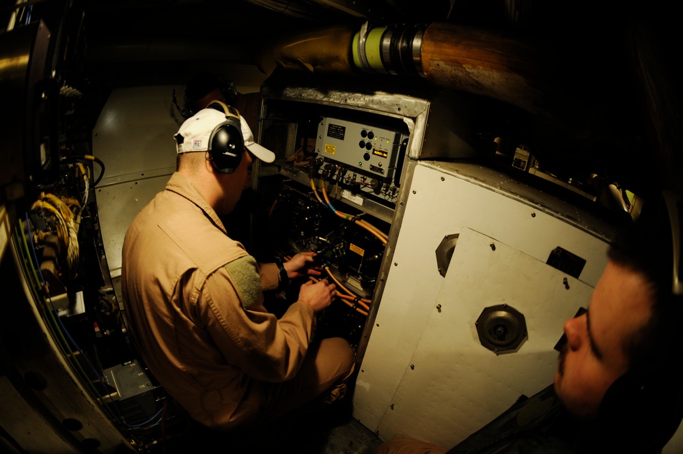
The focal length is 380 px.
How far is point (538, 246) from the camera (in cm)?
91.3
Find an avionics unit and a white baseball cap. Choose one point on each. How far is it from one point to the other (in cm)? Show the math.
Avionics unit: at (360, 146), depth ≈ 127.2 cm
White baseball cap: at (204, 130), depth ≈ 109.2 cm
Gap across the image ≈ 45.4 cm
Depth gap = 127.2 - 109.2 = 18.0 cm
Straight-line distance = sqrt(gap across the image^2 + depth gap^2) = sqrt(45.4^2 + 18.0^2) = 48.8 cm
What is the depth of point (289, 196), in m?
1.593
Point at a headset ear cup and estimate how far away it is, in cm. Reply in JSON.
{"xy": [226, 139], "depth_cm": 107.0}
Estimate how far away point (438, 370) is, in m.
1.148
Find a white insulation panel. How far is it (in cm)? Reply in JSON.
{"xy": [444, 339], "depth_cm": 111.1}
